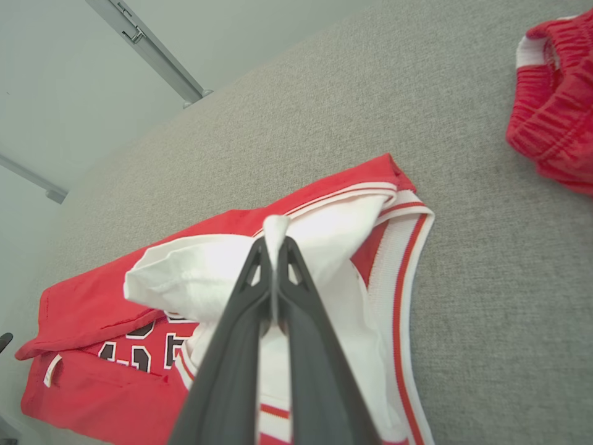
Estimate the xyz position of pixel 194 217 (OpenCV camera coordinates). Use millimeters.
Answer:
(-93, -5, 271)

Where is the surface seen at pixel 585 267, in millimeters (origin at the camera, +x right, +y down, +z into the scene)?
(112, 18, 127)

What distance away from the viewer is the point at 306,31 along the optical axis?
0.62 metres

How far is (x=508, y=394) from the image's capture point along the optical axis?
0.13 m

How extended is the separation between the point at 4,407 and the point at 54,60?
30.22 inches

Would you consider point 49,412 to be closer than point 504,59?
No

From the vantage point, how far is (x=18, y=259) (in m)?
1.12

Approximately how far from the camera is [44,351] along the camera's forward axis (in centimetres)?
31.0

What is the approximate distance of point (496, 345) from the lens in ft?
0.44

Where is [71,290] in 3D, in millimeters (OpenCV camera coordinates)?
(-258, 78, 324)

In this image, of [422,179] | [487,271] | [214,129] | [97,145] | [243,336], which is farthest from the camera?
[97,145]

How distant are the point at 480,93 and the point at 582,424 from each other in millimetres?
164

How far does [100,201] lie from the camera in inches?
17.13

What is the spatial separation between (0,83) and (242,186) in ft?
3.26

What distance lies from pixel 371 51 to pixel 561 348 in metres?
0.23

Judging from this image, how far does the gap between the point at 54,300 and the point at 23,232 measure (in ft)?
3.77

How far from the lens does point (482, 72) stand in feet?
0.63

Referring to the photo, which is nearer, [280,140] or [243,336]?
[243,336]

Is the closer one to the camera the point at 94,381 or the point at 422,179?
the point at 422,179

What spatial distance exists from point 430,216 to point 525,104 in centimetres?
7.0

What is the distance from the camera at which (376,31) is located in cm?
27.1

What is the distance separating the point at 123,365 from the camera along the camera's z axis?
23.7cm

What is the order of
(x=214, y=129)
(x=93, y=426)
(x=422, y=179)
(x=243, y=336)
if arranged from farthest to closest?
(x=214, y=129) > (x=93, y=426) > (x=422, y=179) > (x=243, y=336)
